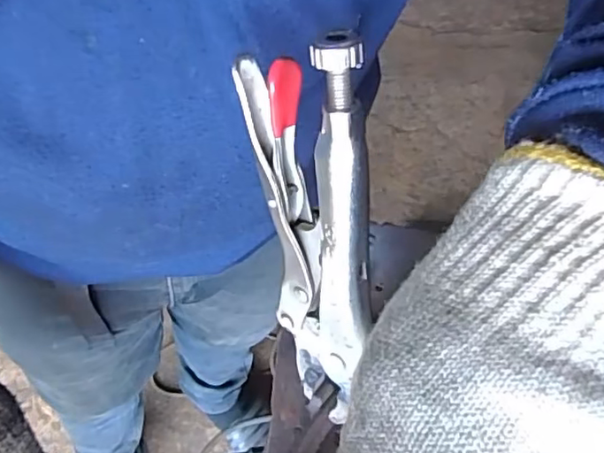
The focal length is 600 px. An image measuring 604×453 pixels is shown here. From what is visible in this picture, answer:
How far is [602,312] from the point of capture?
0.448 ft

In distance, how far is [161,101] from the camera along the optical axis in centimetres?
23.8

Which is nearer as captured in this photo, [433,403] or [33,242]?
[433,403]

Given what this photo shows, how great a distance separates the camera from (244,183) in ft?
0.94

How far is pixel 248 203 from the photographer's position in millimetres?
306

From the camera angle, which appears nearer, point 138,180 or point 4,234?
point 138,180

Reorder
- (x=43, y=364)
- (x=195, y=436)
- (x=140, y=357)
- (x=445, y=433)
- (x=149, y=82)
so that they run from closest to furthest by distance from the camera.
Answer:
(x=445, y=433), (x=149, y=82), (x=43, y=364), (x=140, y=357), (x=195, y=436)

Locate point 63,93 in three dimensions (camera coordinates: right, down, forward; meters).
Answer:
(-0.094, -0.053, 0.232)

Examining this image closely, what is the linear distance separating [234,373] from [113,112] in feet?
2.69

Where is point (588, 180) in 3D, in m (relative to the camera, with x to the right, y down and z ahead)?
(0.067, -0.011, 0.143)

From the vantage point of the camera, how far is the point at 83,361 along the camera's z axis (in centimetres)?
56.2

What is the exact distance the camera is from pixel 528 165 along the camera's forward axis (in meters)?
0.15

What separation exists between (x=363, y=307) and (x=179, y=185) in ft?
0.33

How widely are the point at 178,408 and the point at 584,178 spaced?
3.555 ft

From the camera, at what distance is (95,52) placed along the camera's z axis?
22.2 cm

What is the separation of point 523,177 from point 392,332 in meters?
0.05

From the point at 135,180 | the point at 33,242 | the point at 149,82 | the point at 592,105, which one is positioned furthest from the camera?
the point at 33,242

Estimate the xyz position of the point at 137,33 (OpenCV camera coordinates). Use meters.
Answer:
(-0.062, -0.073, 0.222)

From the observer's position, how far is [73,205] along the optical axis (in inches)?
10.52

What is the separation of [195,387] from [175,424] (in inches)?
6.20

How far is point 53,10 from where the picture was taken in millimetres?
213

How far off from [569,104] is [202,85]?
13.8 centimetres

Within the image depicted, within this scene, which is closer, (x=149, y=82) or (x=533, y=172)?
(x=533, y=172)
